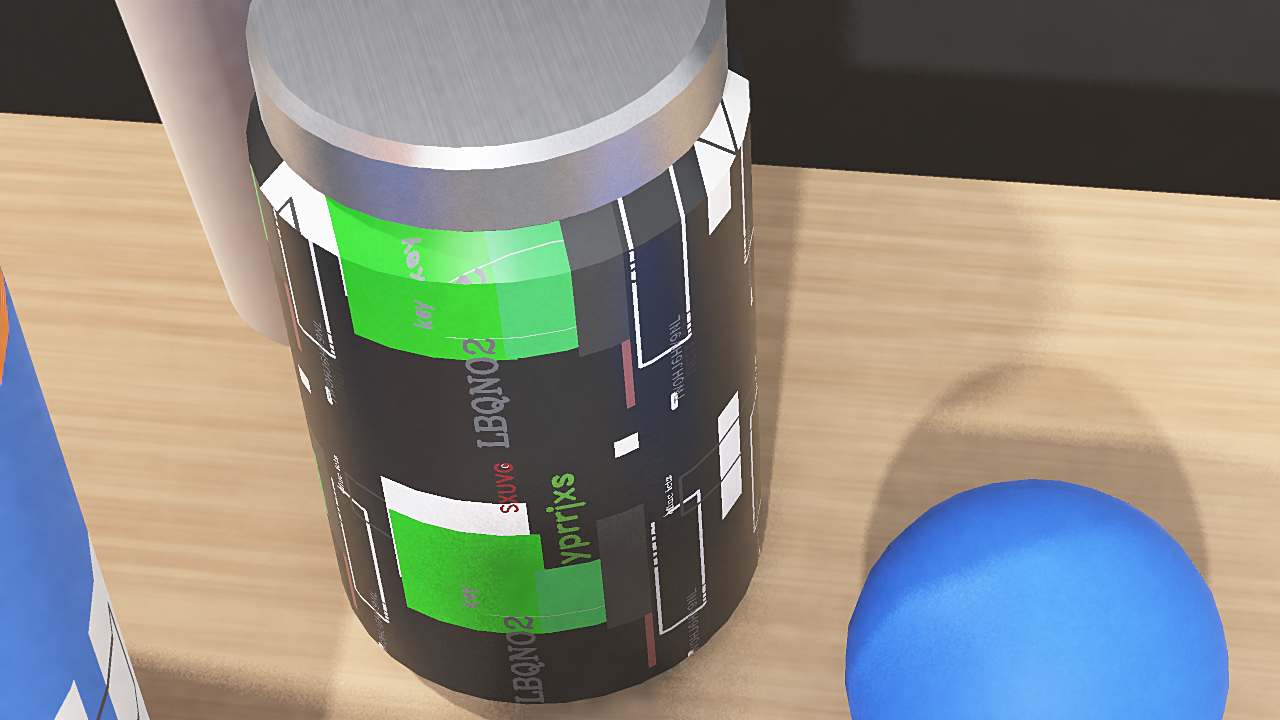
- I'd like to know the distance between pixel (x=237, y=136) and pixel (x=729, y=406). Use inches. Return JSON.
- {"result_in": 4.1}
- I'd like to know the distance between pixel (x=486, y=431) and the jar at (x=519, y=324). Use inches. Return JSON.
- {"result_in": 0.9}
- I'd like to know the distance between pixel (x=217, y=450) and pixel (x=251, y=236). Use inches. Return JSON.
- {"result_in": 1.6}
